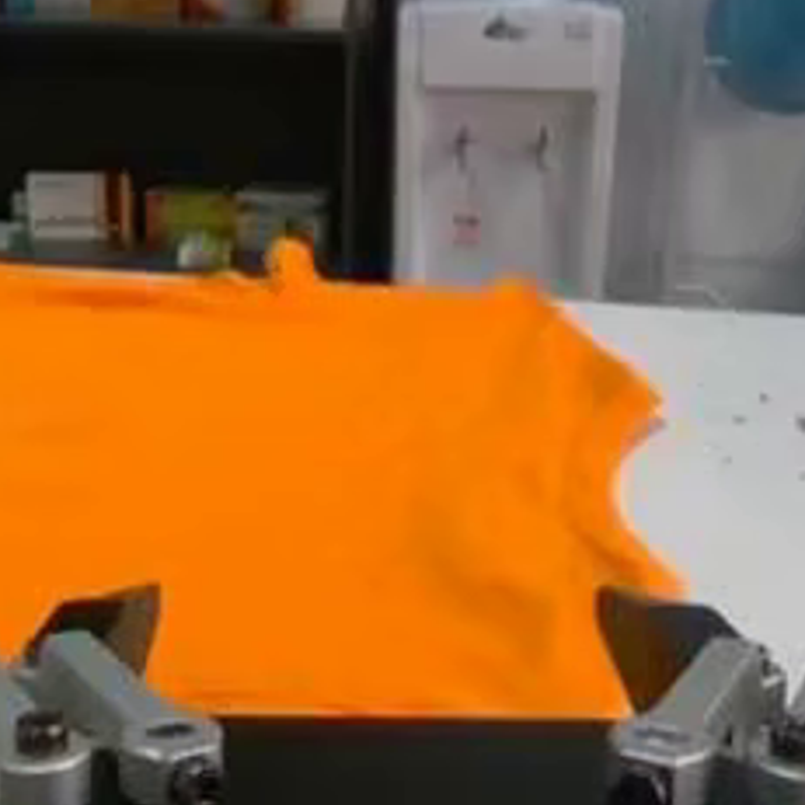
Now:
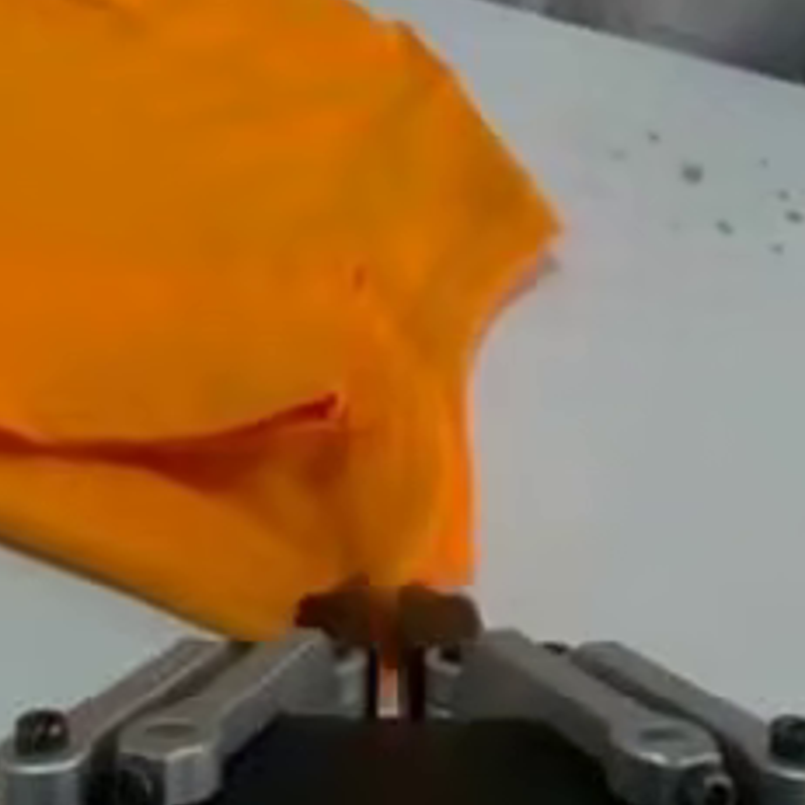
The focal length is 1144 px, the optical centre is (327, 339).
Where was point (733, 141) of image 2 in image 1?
out of view
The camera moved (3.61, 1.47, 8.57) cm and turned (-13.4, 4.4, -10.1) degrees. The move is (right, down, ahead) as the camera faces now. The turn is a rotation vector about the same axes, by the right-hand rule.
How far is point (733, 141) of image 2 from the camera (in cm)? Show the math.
Same point in image 1: out of view, so can't triangulate
Depth by eye ≈ 48.6 cm
